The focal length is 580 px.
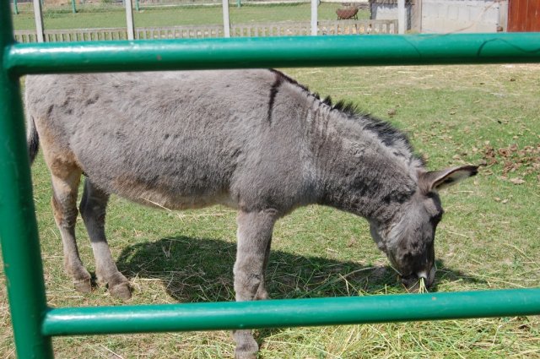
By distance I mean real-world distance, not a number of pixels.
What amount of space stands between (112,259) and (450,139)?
4.78 metres

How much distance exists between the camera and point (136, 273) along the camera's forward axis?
481cm

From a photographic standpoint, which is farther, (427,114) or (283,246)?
(427,114)

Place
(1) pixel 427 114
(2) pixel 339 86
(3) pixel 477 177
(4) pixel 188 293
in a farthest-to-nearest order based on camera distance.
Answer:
(2) pixel 339 86, (1) pixel 427 114, (3) pixel 477 177, (4) pixel 188 293

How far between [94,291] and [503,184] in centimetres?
440

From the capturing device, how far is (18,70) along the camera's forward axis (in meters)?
1.21

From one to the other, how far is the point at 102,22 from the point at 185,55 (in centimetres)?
2502

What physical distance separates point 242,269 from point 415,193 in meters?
1.28

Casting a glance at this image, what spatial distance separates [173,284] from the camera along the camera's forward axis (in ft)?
15.2

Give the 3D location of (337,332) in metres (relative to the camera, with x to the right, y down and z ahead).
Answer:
(0.43, 0.97, 3.67)

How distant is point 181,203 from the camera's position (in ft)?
13.1

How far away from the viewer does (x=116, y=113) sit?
12.6ft

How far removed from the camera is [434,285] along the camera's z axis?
14.5ft

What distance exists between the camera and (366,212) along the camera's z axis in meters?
4.02

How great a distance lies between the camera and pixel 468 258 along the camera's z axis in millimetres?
4906

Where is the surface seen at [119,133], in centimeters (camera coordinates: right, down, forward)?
(-100, -30, 383)

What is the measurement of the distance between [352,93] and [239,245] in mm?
7019

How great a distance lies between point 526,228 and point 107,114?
12.8 ft

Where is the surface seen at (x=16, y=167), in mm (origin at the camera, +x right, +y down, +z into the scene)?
(-549, -26, 1250)

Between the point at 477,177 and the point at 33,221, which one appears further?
the point at 477,177

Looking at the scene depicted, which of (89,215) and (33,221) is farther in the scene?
(89,215)

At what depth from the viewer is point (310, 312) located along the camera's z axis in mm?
1341

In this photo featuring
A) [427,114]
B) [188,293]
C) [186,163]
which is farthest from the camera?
[427,114]
